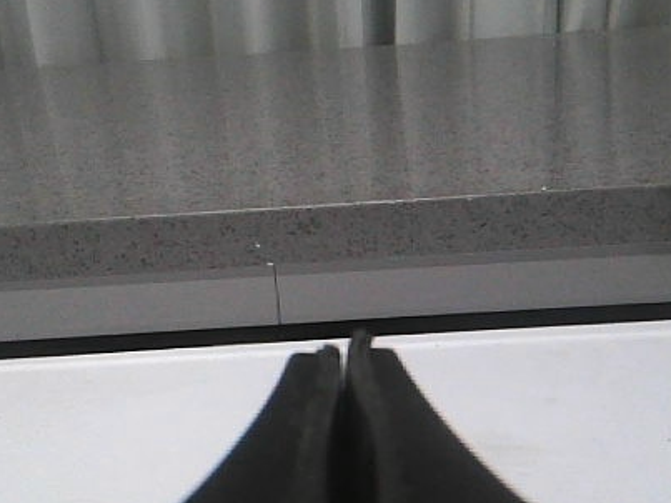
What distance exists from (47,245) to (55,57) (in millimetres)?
692

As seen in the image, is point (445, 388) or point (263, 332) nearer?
point (445, 388)

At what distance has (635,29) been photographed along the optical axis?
3.484 feet

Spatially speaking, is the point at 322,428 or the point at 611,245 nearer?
the point at 322,428

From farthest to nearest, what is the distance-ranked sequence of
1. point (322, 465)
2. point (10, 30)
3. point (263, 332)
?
point (10, 30) → point (263, 332) → point (322, 465)

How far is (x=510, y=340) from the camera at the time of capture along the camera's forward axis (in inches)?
20.92

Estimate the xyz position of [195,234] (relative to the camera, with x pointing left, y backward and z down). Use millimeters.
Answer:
(88, -517, -11)

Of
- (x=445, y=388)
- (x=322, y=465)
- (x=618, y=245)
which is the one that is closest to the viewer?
(x=322, y=465)

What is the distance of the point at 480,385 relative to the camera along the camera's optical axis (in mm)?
486

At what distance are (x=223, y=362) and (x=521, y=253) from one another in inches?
8.02

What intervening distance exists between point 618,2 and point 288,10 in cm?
44.6

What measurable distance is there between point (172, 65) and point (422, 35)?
34.2cm

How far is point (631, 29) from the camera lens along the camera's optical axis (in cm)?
106.3

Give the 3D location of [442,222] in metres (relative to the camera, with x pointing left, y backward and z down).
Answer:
(-0.067, -0.511, -0.018)

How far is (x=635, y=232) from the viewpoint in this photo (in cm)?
51.1

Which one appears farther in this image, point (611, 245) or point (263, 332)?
point (263, 332)

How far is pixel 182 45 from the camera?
44.82 inches

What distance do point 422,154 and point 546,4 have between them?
1.930ft

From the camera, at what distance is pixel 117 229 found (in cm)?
51.6

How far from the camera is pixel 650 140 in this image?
584 millimetres

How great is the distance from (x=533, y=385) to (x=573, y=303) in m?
0.086

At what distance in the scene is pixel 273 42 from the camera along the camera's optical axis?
1125 millimetres

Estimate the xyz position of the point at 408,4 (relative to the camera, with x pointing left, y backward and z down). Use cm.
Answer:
(-9.9, -109.0, -33.4)
